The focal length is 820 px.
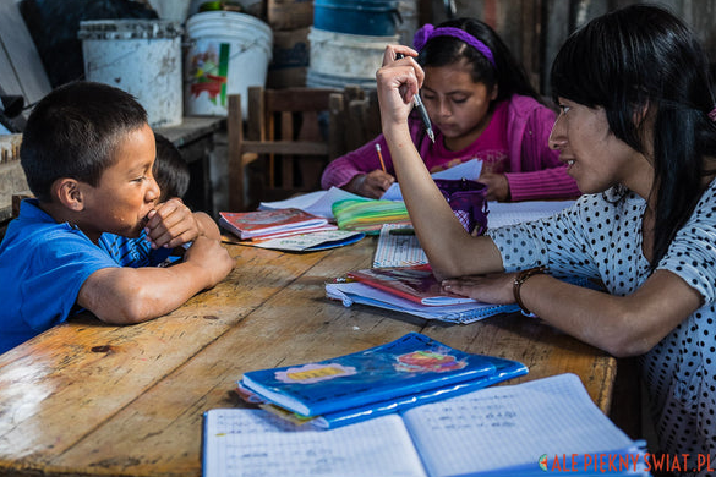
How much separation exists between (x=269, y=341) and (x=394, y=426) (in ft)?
1.22

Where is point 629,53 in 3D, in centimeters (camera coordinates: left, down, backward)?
(-47, -32, -141)

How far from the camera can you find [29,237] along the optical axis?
1523mm

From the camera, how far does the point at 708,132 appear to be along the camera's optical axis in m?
1.44

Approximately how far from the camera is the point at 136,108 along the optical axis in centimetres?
171

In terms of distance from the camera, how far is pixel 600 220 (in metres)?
1.64

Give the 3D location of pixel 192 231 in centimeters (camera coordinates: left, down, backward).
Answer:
(37, -1, -182)

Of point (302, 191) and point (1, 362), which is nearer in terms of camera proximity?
point (1, 362)

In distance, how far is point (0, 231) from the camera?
261 centimetres

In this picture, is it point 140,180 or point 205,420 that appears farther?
point 140,180

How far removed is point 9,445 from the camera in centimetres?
97

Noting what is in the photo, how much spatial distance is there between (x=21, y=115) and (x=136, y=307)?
8.49 ft

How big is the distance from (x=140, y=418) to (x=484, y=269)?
32.1 inches

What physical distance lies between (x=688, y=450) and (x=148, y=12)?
4083mm

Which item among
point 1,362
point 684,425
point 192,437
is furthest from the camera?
point 684,425

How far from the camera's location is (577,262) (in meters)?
1.68

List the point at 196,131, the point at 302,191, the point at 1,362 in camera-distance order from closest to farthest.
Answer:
the point at 1,362, the point at 302,191, the point at 196,131

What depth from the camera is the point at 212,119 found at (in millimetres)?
4887

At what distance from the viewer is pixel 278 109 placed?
151 inches

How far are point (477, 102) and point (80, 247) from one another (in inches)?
61.4

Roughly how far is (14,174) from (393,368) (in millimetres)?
2032

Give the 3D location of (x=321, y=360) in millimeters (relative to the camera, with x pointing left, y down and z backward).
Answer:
(55, 183, -1230)

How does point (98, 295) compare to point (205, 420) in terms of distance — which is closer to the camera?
point (205, 420)
